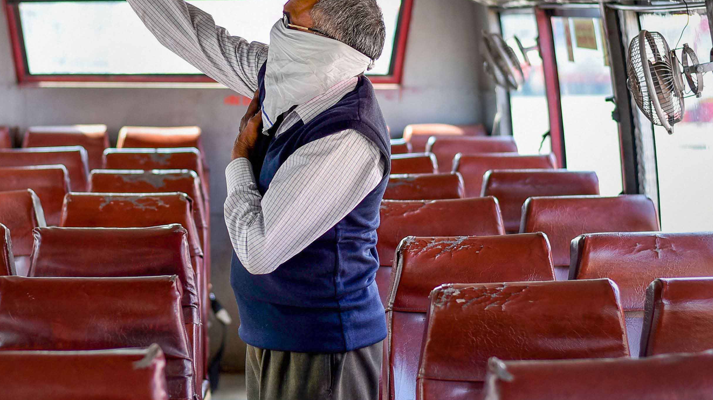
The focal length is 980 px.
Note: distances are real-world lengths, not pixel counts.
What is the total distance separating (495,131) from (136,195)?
17.7 feet

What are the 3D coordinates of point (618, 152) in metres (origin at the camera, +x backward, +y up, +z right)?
(-6.76, 0.32, 1.76)

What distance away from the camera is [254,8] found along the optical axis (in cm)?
952

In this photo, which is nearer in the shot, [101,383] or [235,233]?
[101,383]

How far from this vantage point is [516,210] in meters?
5.48

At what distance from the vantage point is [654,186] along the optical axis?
6.53m

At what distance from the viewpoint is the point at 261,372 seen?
9.13 feet

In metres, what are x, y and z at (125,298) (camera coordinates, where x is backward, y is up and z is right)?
(-2.77, -0.28, -0.66)

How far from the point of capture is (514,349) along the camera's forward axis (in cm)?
263

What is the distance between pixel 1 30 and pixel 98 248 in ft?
21.9

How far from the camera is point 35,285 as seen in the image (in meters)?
2.72

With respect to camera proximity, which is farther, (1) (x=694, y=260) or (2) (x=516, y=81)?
(2) (x=516, y=81)

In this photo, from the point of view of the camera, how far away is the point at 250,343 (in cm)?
281

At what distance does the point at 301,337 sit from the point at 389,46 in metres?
7.45

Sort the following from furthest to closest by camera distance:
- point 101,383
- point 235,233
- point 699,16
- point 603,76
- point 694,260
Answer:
point 603,76, point 699,16, point 694,260, point 235,233, point 101,383

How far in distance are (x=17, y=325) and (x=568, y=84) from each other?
5.86 m

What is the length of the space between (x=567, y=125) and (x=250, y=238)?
5.84 metres

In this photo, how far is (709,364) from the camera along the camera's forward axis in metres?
2.06

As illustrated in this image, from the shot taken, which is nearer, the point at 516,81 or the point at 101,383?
the point at 101,383

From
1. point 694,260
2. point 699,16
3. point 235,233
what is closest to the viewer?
point 235,233

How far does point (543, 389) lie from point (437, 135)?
670 cm

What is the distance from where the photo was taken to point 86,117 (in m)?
9.58

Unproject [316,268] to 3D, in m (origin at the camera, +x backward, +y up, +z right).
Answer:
(-2.65, -0.19, -0.11)
